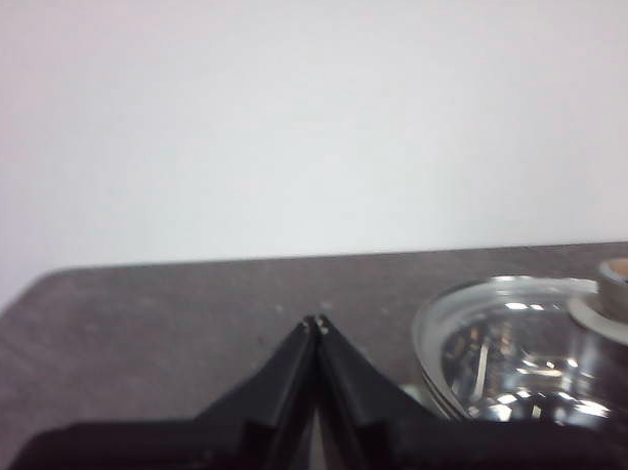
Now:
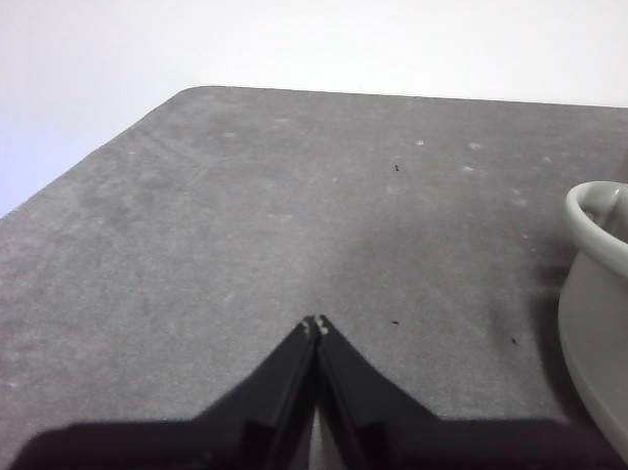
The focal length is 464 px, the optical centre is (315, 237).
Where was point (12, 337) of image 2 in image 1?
out of view
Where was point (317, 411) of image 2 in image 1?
on the gripper
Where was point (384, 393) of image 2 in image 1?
on the gripper
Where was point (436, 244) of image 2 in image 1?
hidden
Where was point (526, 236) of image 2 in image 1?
hidden
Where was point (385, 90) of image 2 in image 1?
[244, 256]
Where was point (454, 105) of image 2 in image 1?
[305, 264]
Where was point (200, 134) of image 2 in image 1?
[60, 332]
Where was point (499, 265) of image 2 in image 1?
hidden
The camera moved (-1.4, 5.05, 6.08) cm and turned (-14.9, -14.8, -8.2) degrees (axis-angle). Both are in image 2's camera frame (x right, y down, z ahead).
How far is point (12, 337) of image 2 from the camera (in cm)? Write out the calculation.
Same point in image 1: out of view, so can't triangulate
Depth by eye ≈ 28.7 cm
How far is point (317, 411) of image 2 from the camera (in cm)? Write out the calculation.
Same point in image 1: it moves with the camera, so can't triangulate
Depth by eye ≈ 12.2 cm
